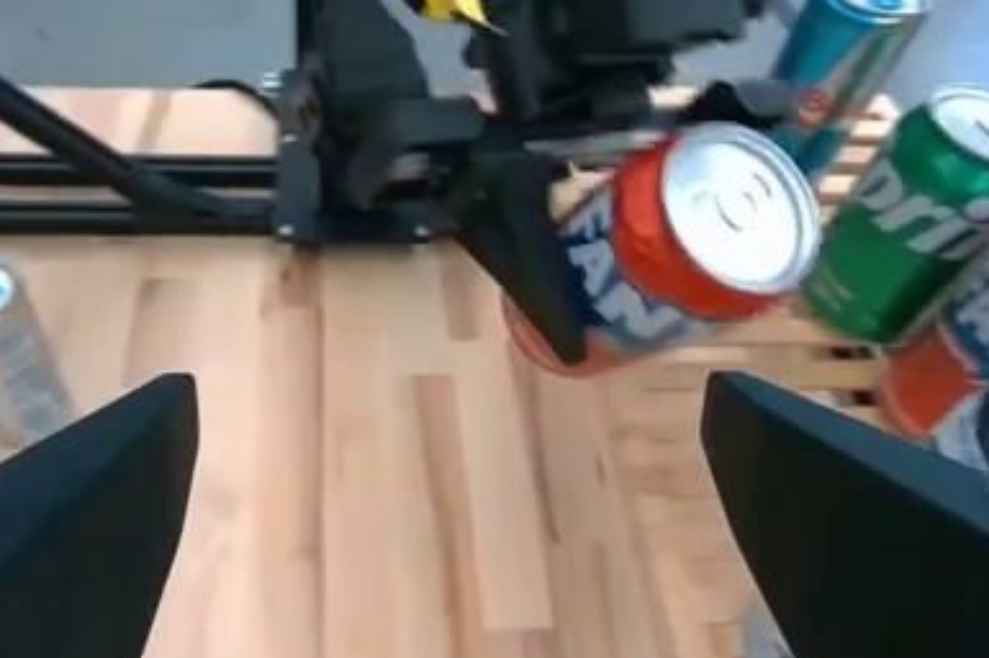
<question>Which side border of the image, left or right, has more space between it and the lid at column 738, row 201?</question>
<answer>left</answer>
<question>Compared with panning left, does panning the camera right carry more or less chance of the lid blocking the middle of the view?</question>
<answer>more</answer>
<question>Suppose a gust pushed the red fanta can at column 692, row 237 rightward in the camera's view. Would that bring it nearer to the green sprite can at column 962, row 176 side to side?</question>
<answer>yes</answer>
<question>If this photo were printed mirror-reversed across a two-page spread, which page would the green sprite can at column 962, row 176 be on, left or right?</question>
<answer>left</answer>
